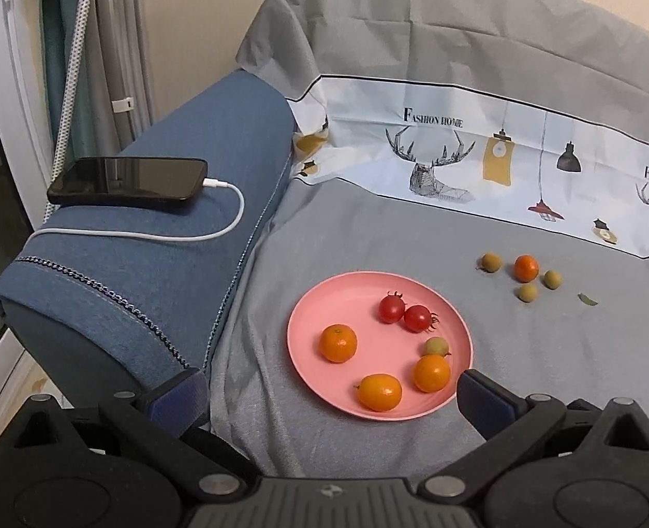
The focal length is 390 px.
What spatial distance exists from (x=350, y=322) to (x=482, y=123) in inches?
21.07

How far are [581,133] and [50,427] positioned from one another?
36.65 inches

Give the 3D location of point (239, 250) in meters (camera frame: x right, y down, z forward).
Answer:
(-0.101, -0.016, 0.452)

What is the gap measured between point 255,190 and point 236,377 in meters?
0.251

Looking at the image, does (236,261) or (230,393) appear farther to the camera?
(236,261)

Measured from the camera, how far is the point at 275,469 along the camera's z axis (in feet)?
1.005

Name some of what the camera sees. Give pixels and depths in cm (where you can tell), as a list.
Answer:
- black phone (130, 182): 33.5 cm
- white cable (179, 236)

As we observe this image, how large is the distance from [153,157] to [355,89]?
1.575 ft

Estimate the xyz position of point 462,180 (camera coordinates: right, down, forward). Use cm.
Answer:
(27.2, -16.6, 71.4)

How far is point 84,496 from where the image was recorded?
0.157ft

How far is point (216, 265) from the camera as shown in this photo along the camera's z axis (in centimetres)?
37.9

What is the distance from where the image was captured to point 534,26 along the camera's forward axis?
600 millimetres

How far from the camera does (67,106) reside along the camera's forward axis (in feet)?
1.920

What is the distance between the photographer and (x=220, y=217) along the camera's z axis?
376 mm

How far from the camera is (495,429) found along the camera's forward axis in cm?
10.3

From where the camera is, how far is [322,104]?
67.8 cm

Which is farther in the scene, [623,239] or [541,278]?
[623,239]
